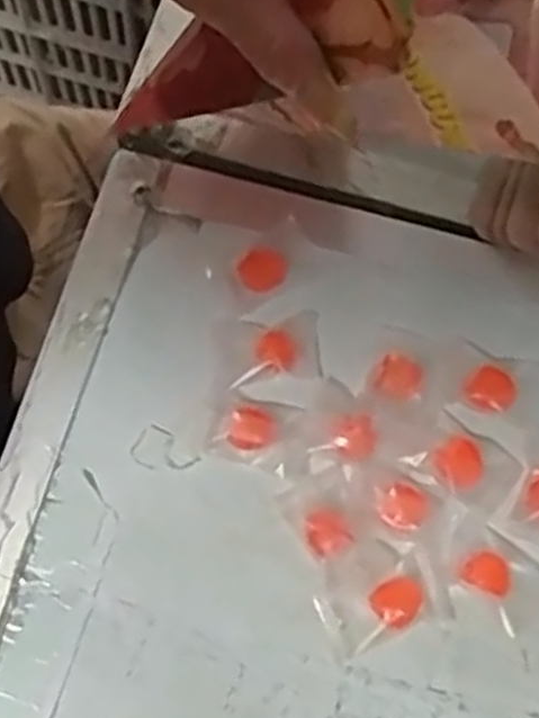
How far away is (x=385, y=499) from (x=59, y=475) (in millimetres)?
143

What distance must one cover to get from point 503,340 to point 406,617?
137 millimetres

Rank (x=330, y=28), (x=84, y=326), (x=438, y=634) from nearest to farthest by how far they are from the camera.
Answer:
(x=330, y=28) < (x=438, y=634) < (x=84, y=326)

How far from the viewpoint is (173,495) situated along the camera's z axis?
15.48 inches

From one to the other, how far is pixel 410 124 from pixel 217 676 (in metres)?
0.279

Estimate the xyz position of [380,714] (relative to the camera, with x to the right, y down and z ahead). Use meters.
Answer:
(0.046, 0.148, 0.367)

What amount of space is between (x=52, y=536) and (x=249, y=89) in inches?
7.99

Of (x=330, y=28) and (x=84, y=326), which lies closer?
(x=330, y=28)

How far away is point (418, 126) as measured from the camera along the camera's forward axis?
458mm

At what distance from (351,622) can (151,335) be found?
0.157m

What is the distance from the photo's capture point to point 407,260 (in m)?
0.439

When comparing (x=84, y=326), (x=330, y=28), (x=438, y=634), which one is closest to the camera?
(x=330, y=28)

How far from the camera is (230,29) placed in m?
0.291

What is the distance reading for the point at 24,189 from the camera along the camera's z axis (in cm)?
54.4

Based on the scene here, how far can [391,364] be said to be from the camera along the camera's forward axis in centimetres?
40.8

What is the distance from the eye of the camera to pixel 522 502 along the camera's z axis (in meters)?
0.398

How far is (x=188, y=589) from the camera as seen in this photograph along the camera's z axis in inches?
14.94

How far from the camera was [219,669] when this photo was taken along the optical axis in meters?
0.369

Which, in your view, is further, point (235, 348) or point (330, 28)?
point (235, 348)

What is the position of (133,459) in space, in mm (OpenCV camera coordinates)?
(-61, 46, 397)

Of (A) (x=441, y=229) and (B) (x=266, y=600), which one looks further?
(A) (x=441, y=229)

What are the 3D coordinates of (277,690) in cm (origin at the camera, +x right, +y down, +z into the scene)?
(0.3, 13.9, 36.7)

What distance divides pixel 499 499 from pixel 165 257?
0.188m
